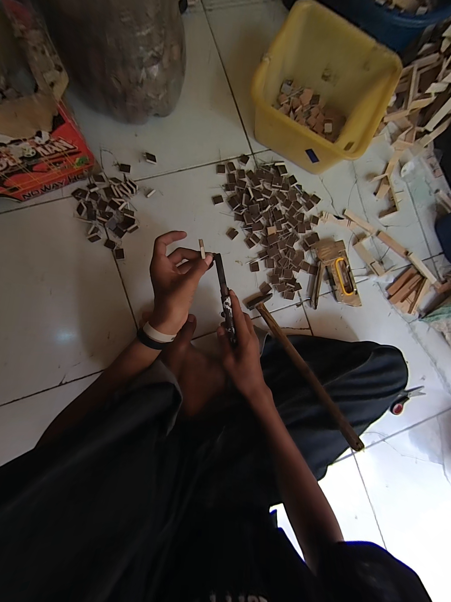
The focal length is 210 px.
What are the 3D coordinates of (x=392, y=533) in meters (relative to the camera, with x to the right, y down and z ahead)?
(0.558, 0.776, 0.696)

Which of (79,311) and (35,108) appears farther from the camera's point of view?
(79,311)

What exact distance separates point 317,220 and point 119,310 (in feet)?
1.743

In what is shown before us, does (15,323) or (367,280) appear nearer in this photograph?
(15,323)

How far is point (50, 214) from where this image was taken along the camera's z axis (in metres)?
0.456

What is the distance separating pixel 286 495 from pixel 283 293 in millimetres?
381

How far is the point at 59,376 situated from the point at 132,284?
0.249 m

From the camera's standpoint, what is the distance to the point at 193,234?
49.5 cm

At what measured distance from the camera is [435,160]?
0.572 meters

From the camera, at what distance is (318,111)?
1.775 ft

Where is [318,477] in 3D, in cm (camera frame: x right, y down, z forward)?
(17.0, 32.0, 37.9)

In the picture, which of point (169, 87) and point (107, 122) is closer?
point (169, 87)

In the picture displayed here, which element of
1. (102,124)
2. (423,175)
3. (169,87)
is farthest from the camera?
(423,175)

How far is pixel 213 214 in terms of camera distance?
1.657 ft

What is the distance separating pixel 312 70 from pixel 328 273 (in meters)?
0.498

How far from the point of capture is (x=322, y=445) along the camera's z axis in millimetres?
383

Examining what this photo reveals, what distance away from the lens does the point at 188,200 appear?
1.630ft

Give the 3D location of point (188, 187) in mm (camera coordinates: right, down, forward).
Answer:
(-88, -271, 499)

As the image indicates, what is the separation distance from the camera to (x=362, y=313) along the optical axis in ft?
1.775

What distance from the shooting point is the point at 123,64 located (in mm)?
356

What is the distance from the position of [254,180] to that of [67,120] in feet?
1.228

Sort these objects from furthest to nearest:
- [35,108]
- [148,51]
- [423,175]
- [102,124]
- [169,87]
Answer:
[423,175] > [102,124] > [169,87] > [148,51] > [35,108]

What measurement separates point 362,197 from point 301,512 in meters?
0.691
